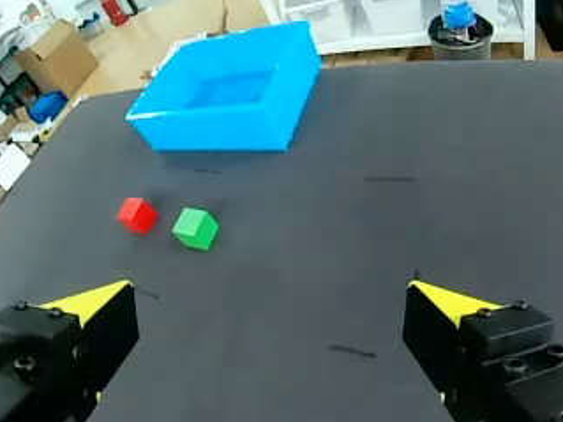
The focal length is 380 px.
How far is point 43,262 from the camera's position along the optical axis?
1.543 feet

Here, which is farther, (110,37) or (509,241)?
(110,37)

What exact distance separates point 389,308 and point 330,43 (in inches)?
61.02

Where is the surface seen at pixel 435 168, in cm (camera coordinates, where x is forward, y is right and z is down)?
(32.3, 14.1, -3.6)

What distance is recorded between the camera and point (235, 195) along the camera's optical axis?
40.3 centimetres

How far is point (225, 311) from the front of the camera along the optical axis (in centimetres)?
32.5

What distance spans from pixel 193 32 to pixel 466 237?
2.88 metres

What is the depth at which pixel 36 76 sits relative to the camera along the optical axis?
292.5 centimetres

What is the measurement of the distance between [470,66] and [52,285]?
0.60 metres

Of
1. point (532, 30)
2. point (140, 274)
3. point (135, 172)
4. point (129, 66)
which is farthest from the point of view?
point (129, 66)

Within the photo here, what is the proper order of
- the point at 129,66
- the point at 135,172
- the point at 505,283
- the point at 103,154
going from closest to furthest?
the point at 505,283 → the point at 135,172 → the point at 103,154 → the point at 129,66

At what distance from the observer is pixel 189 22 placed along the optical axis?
110.41 inches

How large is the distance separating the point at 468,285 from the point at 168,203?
33.9 cm

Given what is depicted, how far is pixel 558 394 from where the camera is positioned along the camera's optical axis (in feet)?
0.16

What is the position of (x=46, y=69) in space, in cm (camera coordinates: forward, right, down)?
(276.7, -218.4, -122.0)

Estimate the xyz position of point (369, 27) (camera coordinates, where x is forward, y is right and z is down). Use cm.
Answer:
(145.9, 38.9, -79.4)

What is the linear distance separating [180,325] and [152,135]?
26.5 cm

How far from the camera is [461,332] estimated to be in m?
0.08

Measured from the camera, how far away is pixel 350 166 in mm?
364

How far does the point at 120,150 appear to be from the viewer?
0.56 meters

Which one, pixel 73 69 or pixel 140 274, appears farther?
pixel 73 69

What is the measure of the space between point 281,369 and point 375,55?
1576 millimetres

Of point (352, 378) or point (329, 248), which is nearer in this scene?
point (352, 378)
